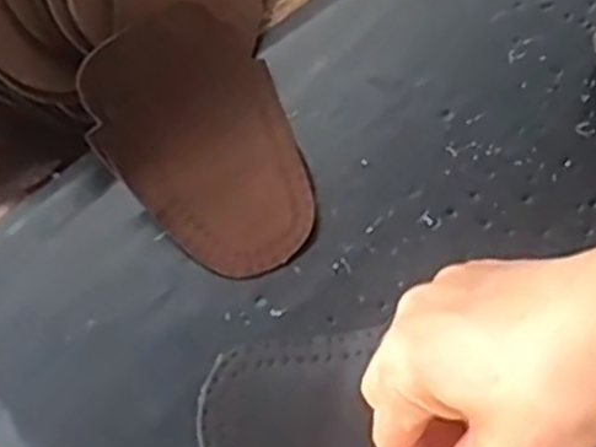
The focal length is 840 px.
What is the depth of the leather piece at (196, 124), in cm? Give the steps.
Edge pixels: (116, 33), (298, 254)
Actual size: about 13.4 cm
Size in pixels = sqrt((298 - 116)^2 + (254 - 33)^2) = 286 px
Depth = focal length * actual size / size in pixels = 840 * 13.4 / 286 = 39.4 cm
